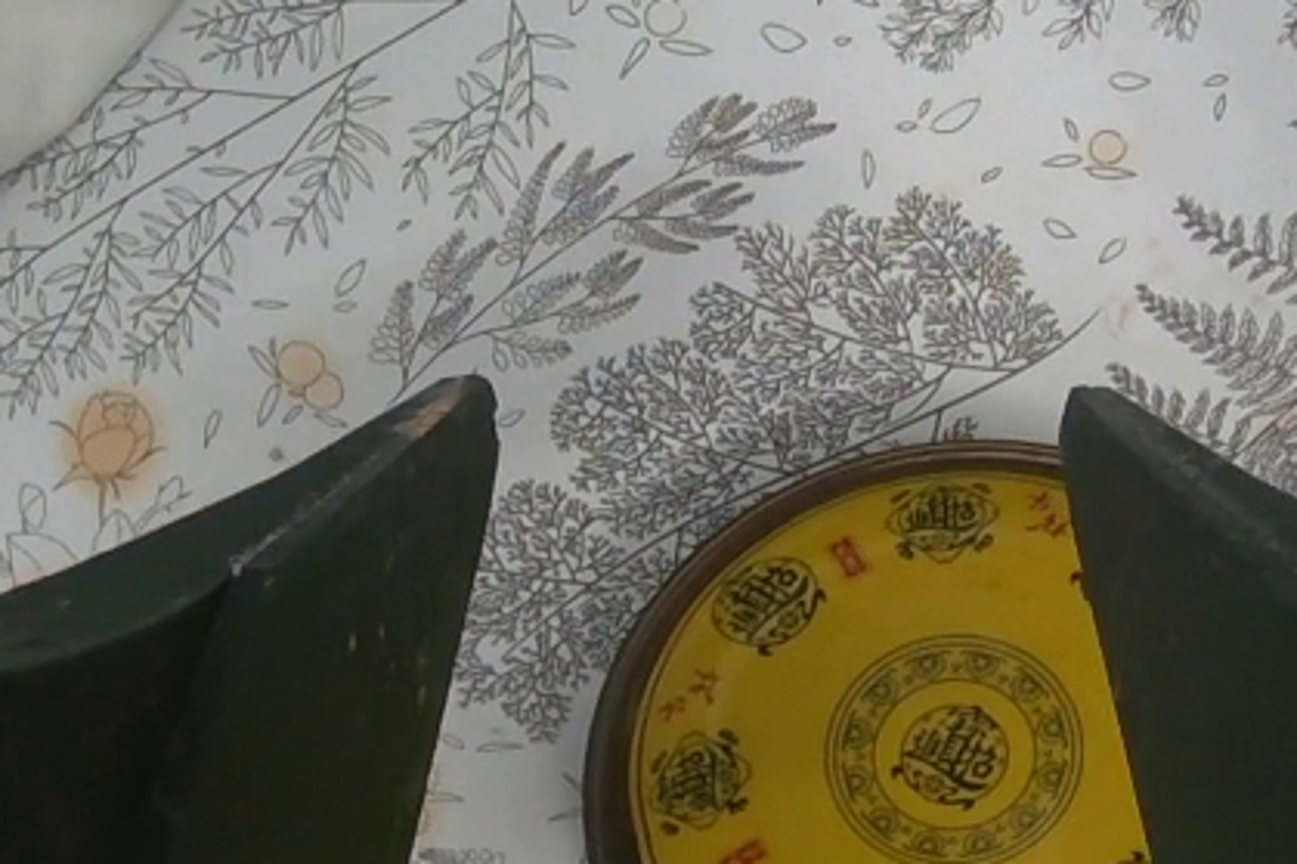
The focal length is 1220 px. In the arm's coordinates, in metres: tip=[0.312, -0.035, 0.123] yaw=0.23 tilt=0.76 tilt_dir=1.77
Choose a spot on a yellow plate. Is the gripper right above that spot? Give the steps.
Yellow plate: at (855, 781)
Spot straight below the gripper: (769, 291)
Offset right in the image: about 0.020 m
Offset up in the image: about -0.105 m
Image right, in the arm's axes = (cos(yaw), sin(yaw)) = (cos(0.23), sin(0.23)) = (0.974, 0.228)
Image up, in the arm's axes = (-sin(yaw), cos(yaw)) = (-0.228, 0.974)
Move = offset right * image right + offset up * image up = 0.020 * (0.974, 0.228) + (-0.105) * (-0.228, 0.974) = (0.043, -0.098) m
Target = tip + move = (0.312, -0.035) + (0.043, -0.098) = (0.355, -0.133) m
Length of the move = sqrt(0.043^2 + (-0.098)^2) = 0.107 m
Lined up (within 0.02 m)? 0.107 >= 0.02, so no
